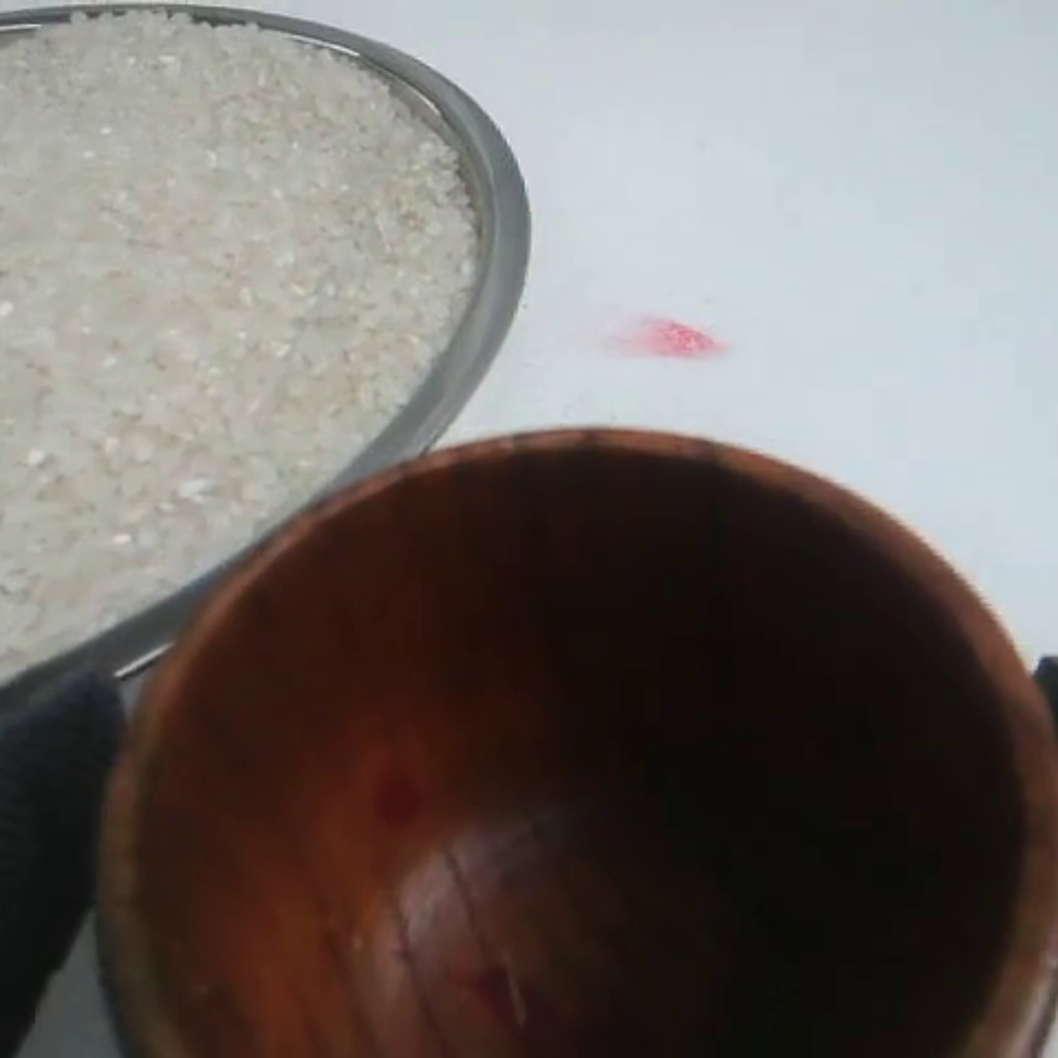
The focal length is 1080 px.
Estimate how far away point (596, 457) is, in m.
0.100
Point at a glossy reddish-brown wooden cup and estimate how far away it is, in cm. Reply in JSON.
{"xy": [583, 743], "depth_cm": 12.4}
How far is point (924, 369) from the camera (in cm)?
22.4
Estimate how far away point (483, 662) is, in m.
0.116
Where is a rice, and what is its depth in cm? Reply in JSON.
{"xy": [166, 252], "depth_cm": 20.2}
